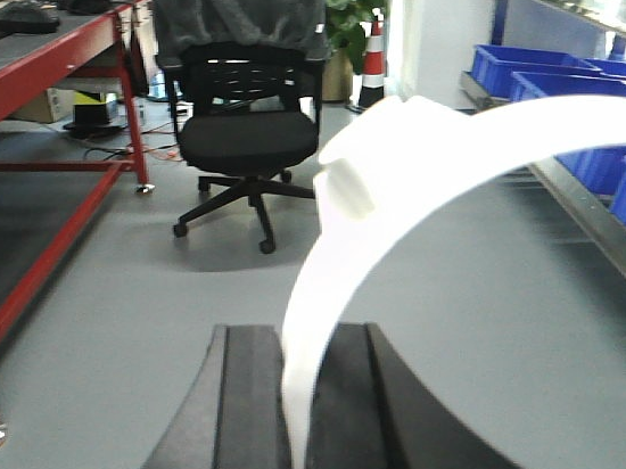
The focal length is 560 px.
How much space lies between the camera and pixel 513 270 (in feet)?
6.395

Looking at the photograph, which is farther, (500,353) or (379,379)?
(500,353)

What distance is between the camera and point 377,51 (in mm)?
3127

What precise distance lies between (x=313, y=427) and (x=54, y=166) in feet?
8.509

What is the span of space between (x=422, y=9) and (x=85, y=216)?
181.3cm

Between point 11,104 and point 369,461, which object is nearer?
point 369,461

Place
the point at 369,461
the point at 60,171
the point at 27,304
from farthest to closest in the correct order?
the point at 60,171, the point at 27,304, the point at 369,461

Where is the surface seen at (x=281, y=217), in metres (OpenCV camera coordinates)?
(-0.126, -0.066, 2.260)

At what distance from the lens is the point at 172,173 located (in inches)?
102.43

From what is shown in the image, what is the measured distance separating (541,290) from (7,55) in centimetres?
176.0

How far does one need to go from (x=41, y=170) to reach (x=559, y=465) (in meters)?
2.191

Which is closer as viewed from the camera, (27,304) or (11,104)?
(11,104)

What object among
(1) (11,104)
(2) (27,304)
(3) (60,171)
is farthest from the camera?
(3) (60,171)

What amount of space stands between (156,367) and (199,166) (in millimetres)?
666

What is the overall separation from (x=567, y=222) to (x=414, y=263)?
2.203ft

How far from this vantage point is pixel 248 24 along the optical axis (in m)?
2.089

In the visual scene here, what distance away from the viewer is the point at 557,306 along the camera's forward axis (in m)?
1.789

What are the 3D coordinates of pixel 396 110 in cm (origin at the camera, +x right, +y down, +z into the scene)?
(1.5, -2.2, 10.2)

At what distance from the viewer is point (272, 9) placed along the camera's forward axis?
2080 mm

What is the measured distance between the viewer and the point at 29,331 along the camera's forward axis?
1.705 m

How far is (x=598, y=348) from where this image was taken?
163.8 centimetres

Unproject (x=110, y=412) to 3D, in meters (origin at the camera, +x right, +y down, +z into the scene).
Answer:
(-0.516, 0.455, 1.453)

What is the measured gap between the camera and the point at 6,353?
163.1 cm
